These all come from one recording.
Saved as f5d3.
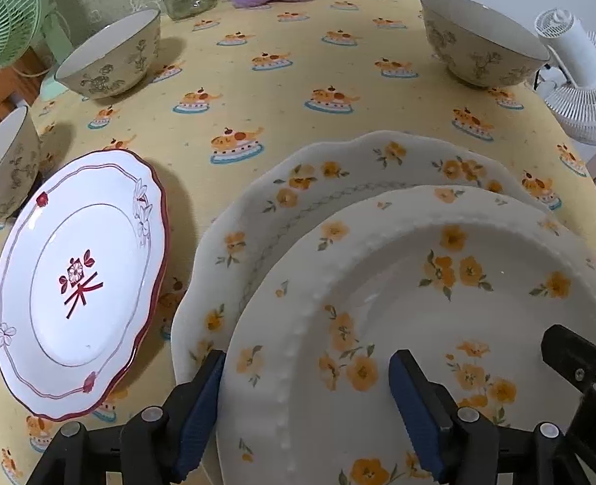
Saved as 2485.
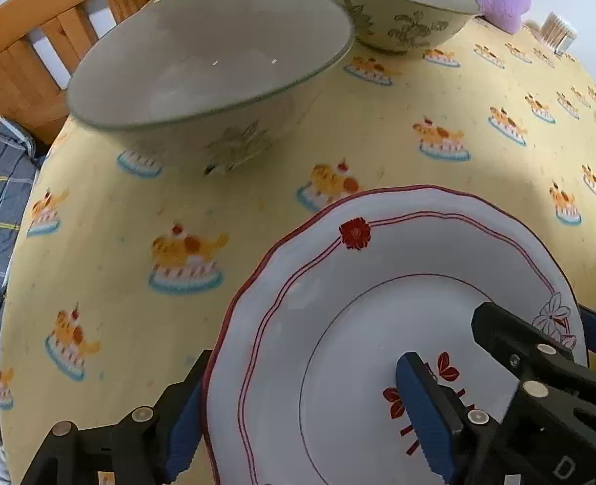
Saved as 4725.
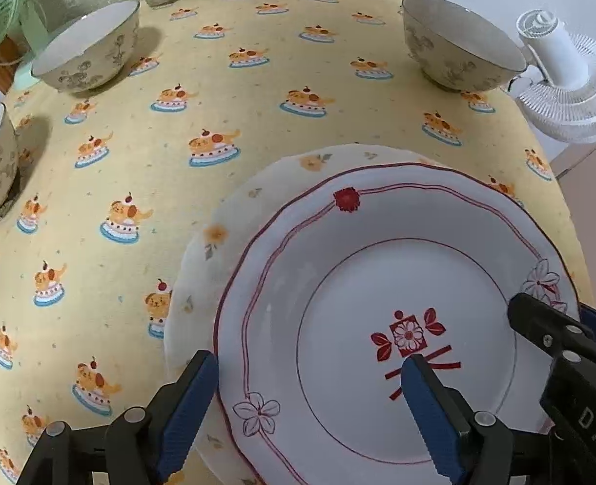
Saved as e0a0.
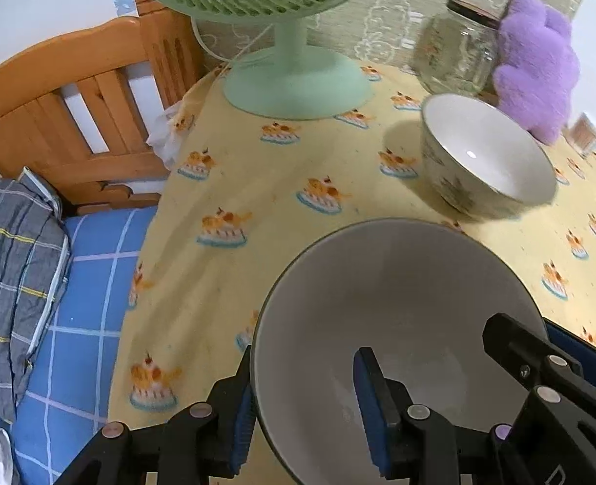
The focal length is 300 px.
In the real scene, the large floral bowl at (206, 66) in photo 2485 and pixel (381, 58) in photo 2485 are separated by 137 millimetres, point to point.
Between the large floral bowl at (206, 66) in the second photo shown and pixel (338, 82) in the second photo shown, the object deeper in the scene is pixel (338, 82) in the second photo shown.
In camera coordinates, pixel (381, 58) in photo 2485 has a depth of 199 millimetres.
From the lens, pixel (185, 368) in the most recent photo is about 162 millimetres away.
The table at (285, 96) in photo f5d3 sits 223 millimetres from the camera.
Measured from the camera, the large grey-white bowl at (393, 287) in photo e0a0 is 129 millimetres away.
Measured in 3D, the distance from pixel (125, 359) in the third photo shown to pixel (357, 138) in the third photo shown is 221 millimetres.
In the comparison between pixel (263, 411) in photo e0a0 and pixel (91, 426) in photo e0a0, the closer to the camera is pixel (263, 411) in photo e0a0.
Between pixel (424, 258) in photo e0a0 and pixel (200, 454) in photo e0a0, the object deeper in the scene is pixel (424, 258) in photo e0a0.
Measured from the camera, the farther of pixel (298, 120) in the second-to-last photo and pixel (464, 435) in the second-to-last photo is pixel (298, 120) in the second-to-last photo.
